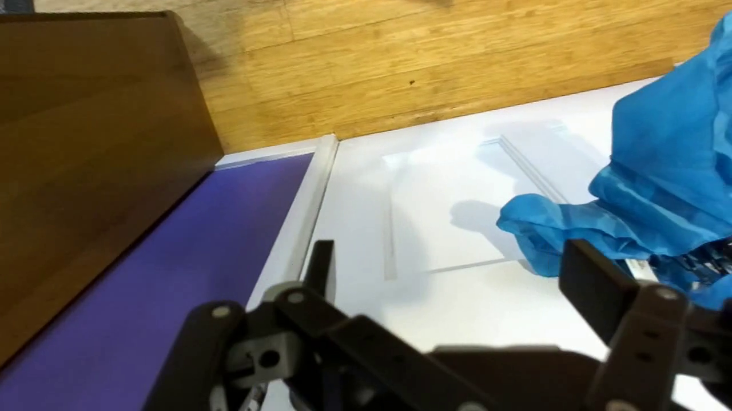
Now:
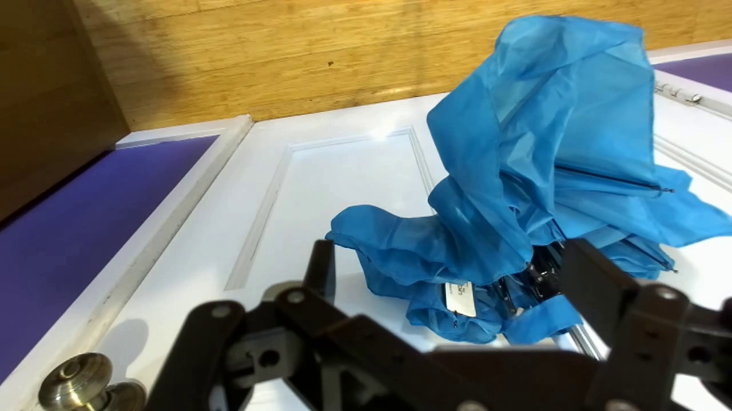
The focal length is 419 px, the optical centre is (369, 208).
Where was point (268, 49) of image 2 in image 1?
[354, 72]
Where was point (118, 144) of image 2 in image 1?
[216, 165]
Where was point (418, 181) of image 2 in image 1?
[529, 183]
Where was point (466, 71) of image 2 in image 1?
[542, 82]
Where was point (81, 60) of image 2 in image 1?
[190, 90]
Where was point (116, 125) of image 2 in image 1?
[215, 148]
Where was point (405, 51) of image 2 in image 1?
[483, 67]
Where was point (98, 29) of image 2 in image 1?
[202, 62]
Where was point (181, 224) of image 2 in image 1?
[312, 228]
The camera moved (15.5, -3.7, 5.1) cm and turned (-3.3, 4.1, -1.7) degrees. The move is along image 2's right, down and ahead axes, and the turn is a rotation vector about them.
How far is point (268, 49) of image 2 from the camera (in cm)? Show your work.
Same point in image 1: (354, 72)
Lens distortion: small
Without the rotation = (354, 72) rotated by (3.3, -4.1, 1.7) degrees = (328, 43)
Shift in x = 328 - 268 = 60 px
Pixels from centre = 328 - 369 = -41 px
Depth = (focal length * move right - pixels from centre * move ahead) / shift = (419 * 15.5 - (-41) * 5.1) / 60 = (6494.5 - (-209.1)) / 60 = 6703.6 / 60 = 111.7 cm
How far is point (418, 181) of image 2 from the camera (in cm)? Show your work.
Same point in image 1: (529, 183)
Lens distortion: small
Without the rotation = (529, 183) rotated by (3.3, -4.1, 1.7) degrees = (497, 164)
Shift in x = 497 - 418 = 79 px
Pixels from centre = 497 - 369 = 128 px
Depth = (focal length * move right - pixels from centre * move ahead) / shift = (419 * 15.5 - 128 * 5.1) / 79 = (6494.5 - 652.8) / 79 = 5841.7 / 79 = 73.9 cm
